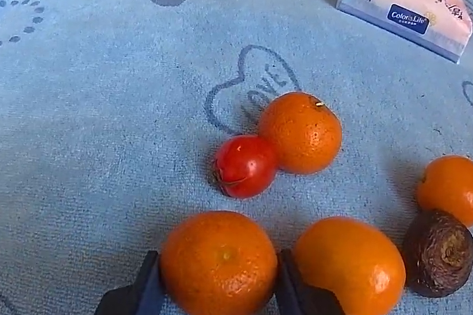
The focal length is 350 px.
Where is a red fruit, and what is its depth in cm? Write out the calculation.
Pixel: (244, 166)
Opposite edges: (214, 172), (278, 160)
Span in pixels = √((278 - 214)² + (172 - 160)²) = 65 px
Actual span ≈ 2.8 cm
Depth = focal length · actual span / span in pixels = 350 · 2.8 / 65 = 15.1 cm
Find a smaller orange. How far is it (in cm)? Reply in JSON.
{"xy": [453, 190], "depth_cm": 14.0}
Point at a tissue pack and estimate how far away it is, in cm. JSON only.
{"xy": [404, 12], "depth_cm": 25.5}
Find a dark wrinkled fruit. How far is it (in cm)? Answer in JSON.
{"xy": [439, 253], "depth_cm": 12.5}
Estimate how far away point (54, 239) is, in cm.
13.0
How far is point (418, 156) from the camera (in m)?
0.185
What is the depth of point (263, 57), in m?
0.217
